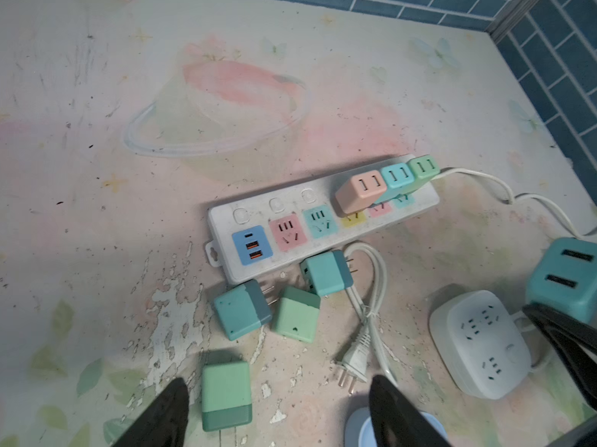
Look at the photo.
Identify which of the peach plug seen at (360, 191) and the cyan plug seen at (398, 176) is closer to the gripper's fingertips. the peach plug
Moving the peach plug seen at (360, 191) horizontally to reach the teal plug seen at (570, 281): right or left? right
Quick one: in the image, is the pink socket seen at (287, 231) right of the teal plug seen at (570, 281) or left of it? left
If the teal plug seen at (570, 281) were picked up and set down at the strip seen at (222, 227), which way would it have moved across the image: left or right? left
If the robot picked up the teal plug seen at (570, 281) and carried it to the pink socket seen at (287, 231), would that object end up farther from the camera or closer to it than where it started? farther
